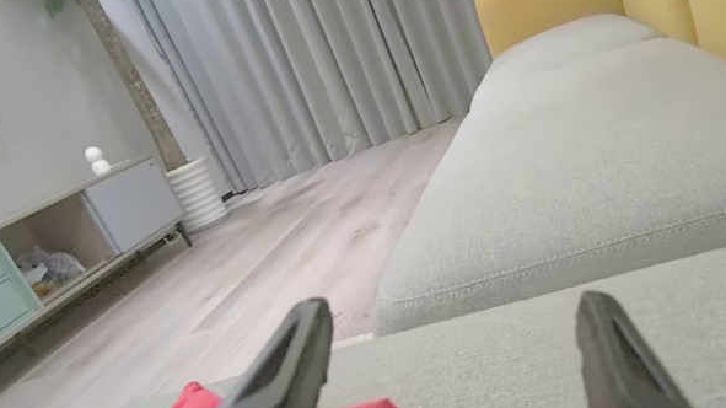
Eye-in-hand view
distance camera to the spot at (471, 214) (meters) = 0.71
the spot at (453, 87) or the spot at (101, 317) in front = spot at (101, 317)
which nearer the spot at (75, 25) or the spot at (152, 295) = spot at (152, 295)
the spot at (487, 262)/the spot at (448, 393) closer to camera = spot at (448, 393)
